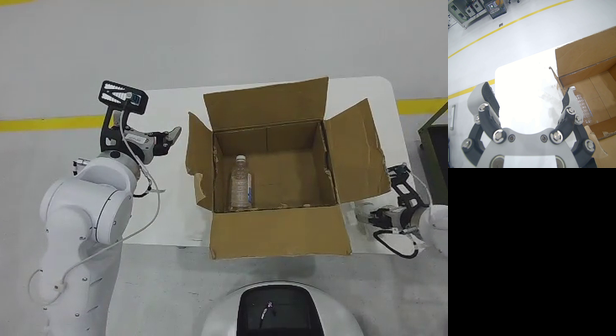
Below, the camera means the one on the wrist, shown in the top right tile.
<question>depth from camera for the table at pixel (521, 82)
No need to be exact.</question>
<answer>about 52 cm</answer>
<question>depth from camera for the spot at pixel (457, 146)
No need to be exact.</question>
<answer>about 108 cm</answer>
<question>depth from camera for the spot at pixel (485, 59)
No need to be exact.</question>
<answer>about 160 cm</answer>
<question>depth from camera for the spot at pixel (595, 128)
No need to be exact.</question>
<answer>about 29 cm</answer>
